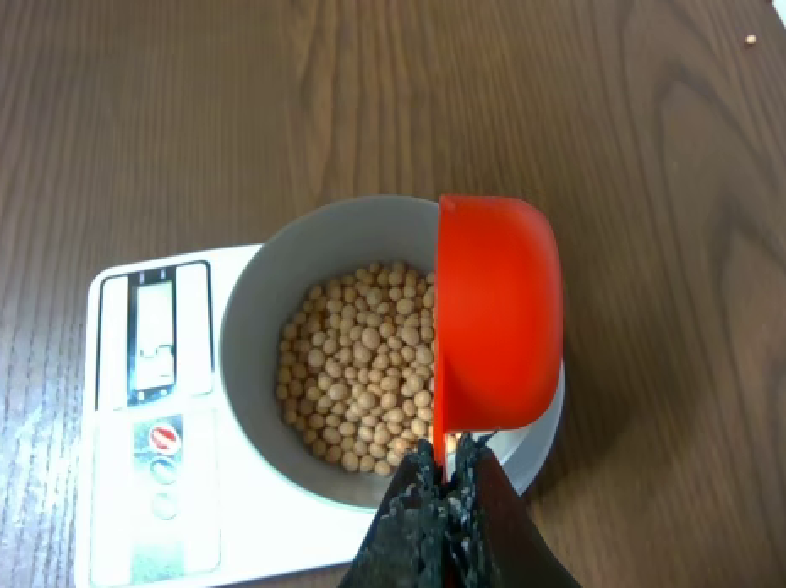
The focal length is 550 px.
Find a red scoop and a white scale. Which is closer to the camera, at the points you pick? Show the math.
Red scoop: at (499, 271), depth ≈ 12.5 cm
White scale: at (195, 521), depth ≈ 22.9 cm
Compare the depths: 12.5 < 22.9
Closer to the camera: red scoop
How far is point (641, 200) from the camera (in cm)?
33.2
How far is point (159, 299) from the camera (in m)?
0.26
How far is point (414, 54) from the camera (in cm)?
35.7
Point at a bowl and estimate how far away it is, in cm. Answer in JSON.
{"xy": [372, 228], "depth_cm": 23.2}
